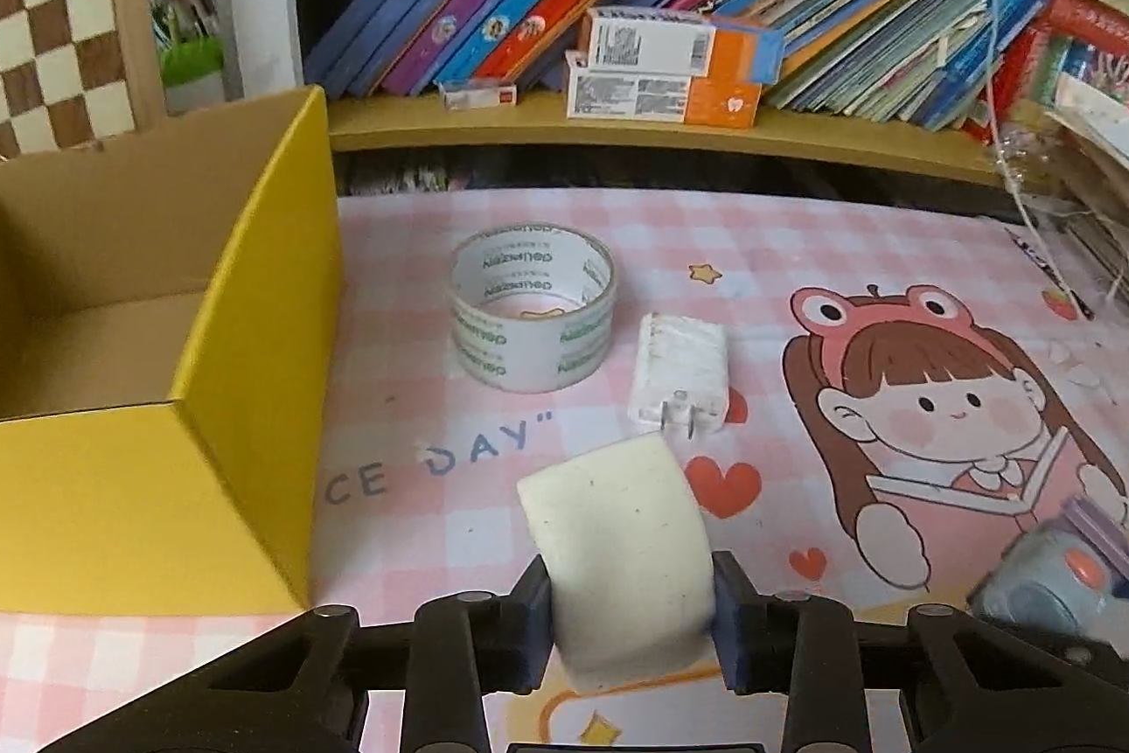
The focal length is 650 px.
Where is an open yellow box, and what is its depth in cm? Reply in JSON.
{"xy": [236, 296], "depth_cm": 16.9}
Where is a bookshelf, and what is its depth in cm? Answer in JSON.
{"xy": [682, 130], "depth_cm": 44.7}
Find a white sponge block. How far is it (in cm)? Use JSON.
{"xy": [616, 559], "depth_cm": 13.5}
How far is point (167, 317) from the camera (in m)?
0.304
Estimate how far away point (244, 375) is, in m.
0.174
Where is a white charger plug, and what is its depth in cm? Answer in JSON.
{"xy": [679, 371], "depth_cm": 29.0}
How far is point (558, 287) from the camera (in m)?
0.351
